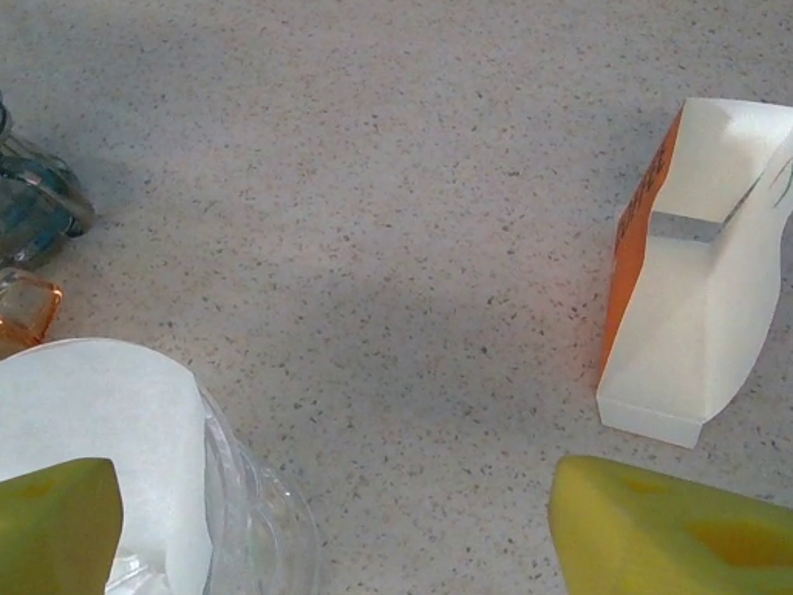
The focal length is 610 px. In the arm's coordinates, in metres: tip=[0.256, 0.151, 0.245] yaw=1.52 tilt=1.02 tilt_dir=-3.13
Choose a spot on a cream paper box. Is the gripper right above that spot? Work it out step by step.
Cream paper box: pixel (691, 303)
Spot straight below the gripper: (385, 591)
Gap right in the picture ≈ 0.183 m
Gap up in the picture ≈ 0.140 m
Picture right, in the arm's axes = (cos(yaw), sin(yaw)) = (cos(1.52), sin(1.52)) = (0.051, 0.999)
Picture up, in the arm's axes = (-sin(yaw), cos(yaw)) = (-0.999, 0.051)
Move = gap right × picture right + gap up × picture up = 0.183 × (0.051, 0.999) + 0.140 × (-0.999, 0.051) = (-0.131, 0.190) m
New position = tip + move = (0.256, 0.151) + (-0.131, 0.190) = (0.125, 0.341) m
Length of the move = √((-0.131)² + 0.190²) = 0.231 m
Lined up (within 0.02 m)? 0.231 ≥ 0.02, so no
